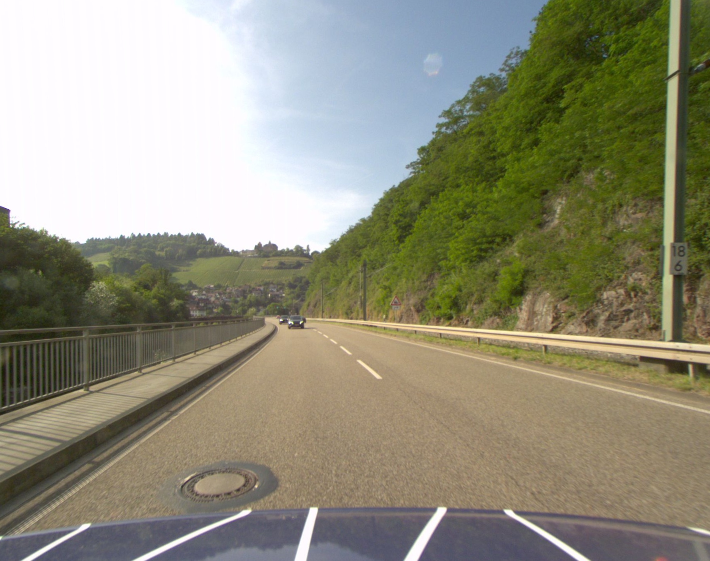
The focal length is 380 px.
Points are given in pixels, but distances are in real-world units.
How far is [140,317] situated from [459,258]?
5070 cm

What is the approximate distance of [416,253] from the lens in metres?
53.8

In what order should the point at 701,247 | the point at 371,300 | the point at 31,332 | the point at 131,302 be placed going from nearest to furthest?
the point at 701,247, the point at 31,332, the point at 131,302, the point at 371,300

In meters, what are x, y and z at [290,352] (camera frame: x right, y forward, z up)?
(-3.03, 17.03, -3.33)

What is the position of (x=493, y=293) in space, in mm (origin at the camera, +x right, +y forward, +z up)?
(10713, 31357, -1206)

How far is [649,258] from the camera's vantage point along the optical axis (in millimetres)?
16790

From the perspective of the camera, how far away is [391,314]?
58366 mm

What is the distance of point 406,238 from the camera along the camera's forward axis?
6614cm

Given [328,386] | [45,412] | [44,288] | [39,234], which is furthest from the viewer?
[39,234]

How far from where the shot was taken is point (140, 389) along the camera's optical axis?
7.32 m

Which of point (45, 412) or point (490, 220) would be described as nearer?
point (45, 412)

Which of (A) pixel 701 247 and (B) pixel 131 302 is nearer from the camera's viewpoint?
(A) pixel 701 247

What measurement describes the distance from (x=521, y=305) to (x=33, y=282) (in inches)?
1478

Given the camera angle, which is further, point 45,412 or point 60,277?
point 60,277

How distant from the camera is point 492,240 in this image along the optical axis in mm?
35352

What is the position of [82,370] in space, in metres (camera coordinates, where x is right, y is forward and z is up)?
(-5.01, 6.34, -1.64)

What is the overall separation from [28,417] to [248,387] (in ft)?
14.2

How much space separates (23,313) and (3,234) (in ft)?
31.7

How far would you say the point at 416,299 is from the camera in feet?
162

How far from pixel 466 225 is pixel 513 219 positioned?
243 inches

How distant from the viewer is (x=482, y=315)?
102 ft

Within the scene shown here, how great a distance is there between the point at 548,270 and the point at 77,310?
129ft

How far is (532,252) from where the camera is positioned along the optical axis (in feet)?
90.0
